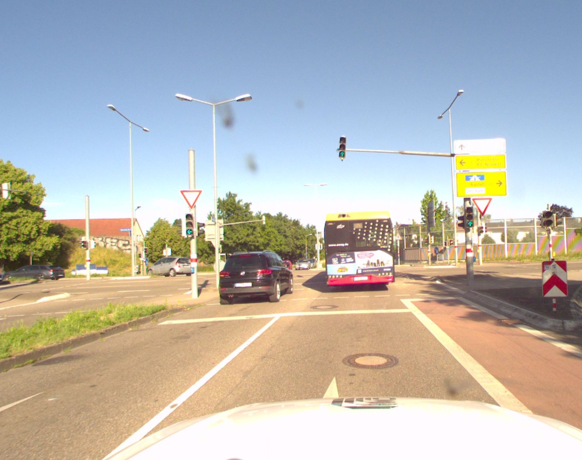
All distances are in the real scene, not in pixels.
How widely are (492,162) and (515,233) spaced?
155 feet

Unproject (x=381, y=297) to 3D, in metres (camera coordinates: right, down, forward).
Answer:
(2.99, 2.16, 12.41)

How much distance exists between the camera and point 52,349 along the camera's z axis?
7.42 metres

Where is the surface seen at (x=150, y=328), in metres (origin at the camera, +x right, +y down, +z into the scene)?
(-3.03, 2.19, 9.42)

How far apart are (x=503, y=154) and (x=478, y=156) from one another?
0.99 metres

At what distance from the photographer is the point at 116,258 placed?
5680 cm

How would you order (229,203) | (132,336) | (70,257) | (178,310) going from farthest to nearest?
(229,203)
(70,257)
(178,310)
(132,336)

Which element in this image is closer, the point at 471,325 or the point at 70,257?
the point at 471,325

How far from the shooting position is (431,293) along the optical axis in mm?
12871

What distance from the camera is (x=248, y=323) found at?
9091mm

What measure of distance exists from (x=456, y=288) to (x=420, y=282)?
9.69ft

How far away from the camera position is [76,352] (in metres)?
7.42

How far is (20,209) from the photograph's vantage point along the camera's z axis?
4822 centimetres

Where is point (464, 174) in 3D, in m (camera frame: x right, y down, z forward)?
(6.90, -2.17, 14.72)

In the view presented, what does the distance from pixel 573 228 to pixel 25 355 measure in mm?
54840

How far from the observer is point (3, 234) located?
4628 centimetres

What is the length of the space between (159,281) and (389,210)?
59.8 ft

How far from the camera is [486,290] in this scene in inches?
468

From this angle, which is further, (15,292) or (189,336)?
(15,292)

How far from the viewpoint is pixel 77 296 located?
1985 cm

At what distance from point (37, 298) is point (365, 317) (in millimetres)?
15802

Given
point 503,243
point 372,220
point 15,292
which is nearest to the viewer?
point 372,220

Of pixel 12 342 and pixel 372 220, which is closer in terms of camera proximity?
pixel 12 342
